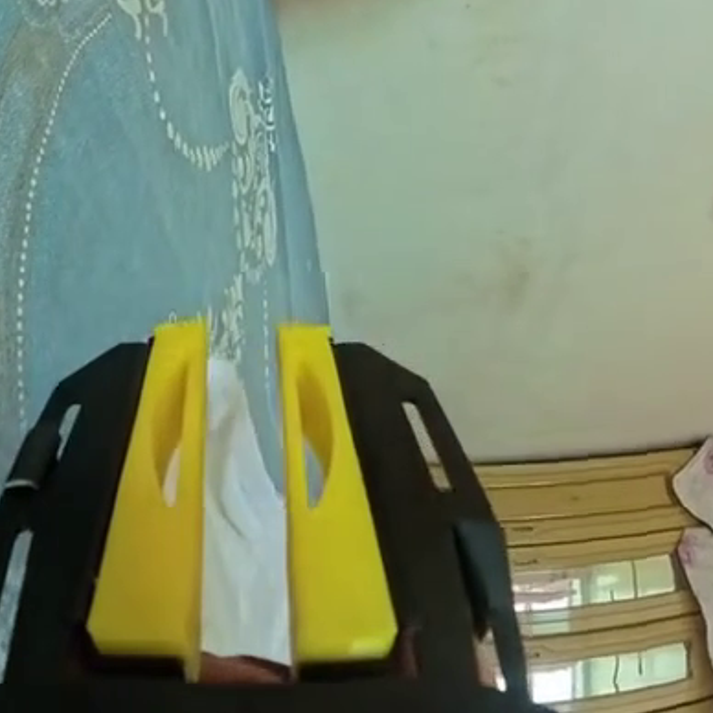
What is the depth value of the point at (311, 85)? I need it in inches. It's about 46.5in away.
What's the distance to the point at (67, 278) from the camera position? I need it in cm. It's roughly 26.5cm from the lens.
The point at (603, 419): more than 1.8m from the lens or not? yes
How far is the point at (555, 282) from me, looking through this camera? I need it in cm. About 182.8cm.
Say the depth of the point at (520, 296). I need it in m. About 1.891m.
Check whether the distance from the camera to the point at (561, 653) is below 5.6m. yes
